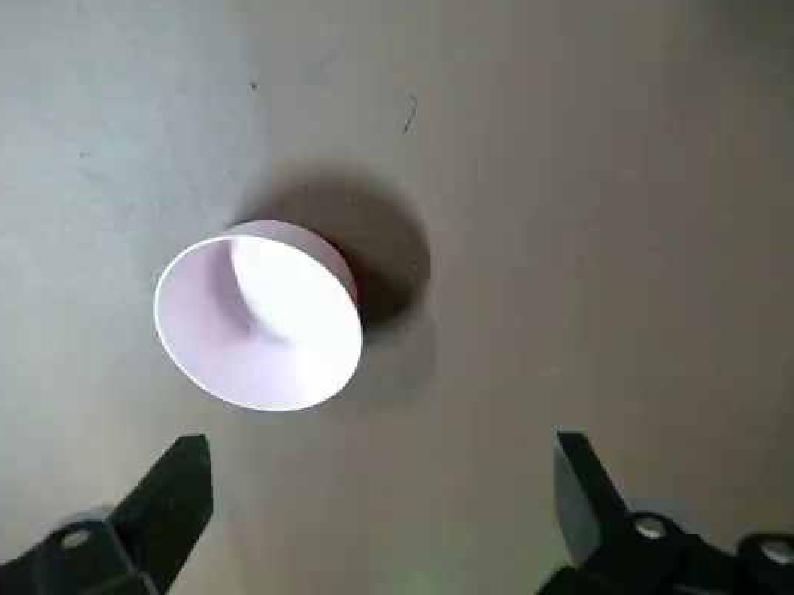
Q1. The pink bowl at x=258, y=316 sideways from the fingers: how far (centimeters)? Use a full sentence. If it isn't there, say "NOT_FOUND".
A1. The side-to-side move that centers the gripper on the pink bowl at x=258, y=316 is 10.1 centimeters left.

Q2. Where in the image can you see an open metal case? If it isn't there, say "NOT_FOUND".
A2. NOT_FOUND

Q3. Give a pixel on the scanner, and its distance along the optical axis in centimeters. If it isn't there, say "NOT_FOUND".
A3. NOT_FOUND

